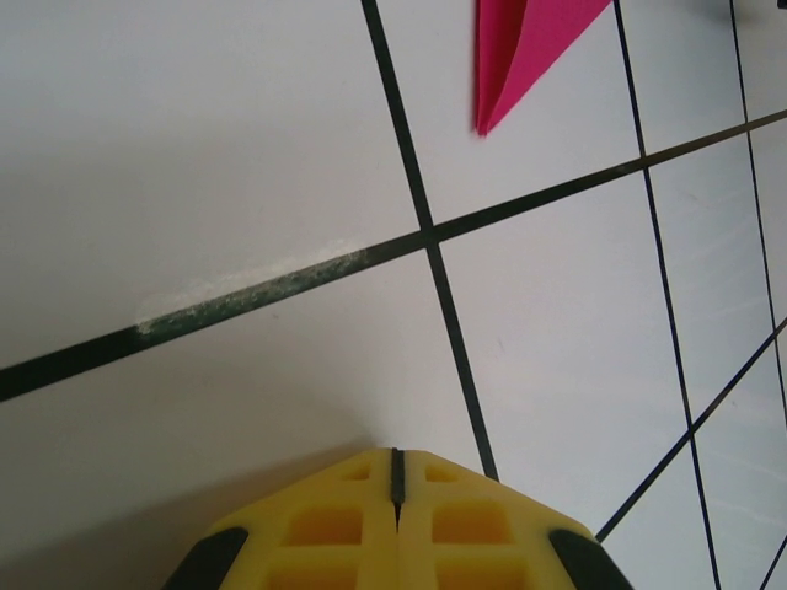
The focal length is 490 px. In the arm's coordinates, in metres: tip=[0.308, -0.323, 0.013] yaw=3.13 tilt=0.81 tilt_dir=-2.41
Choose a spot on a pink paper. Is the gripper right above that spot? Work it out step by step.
Pink paper: at (523, 37)
Where the gripper would land: (384, 469)
Gap right in the image: about 0.040 m
Gap up in the image: about 0.101 m
Image right, in the arm's axes = (cos(yaw), sin(yaw)) = (cos(3.13), sin(3.13)) = (-1.000, 0.012)
Image up, in the arm's axes = (-sin(yaw), cos(yaw)) = (-0.012, -1.000)
Move = gap right * image right + gap up * image up = 0.040 * (-1.000, 0.012) + 0.101 * (-0.012, -1.000) = (-0.041, -0.101) m
Goal = tip + move = (0.308, -0.323) + (-0.041, -0.101) = (0.267, -0.424) m
Distance to move = sqrt((-0.041)^2 + (-0.101)^2) = 0.109 m
Lined up (within 0.02 m)? 0.109 >= 0.02, so no
